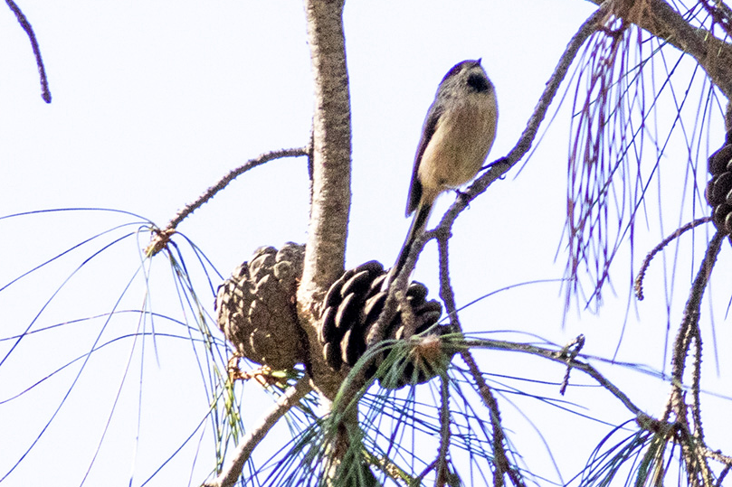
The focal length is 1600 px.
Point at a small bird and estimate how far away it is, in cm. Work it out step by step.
Pixel: (451, 144)
Edges: (389, 283), (480, 59)
Span in the image = √((480 - 389)² + (283 - 59)²) = 242 px
Real span ≈ 12.5 cm
Depth = focal length · real span / span in the image = 1600 · 12.5 / 242 = 82.6 cm
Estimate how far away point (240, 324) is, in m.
0.643
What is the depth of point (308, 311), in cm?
63.4
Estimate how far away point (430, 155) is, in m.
0.833
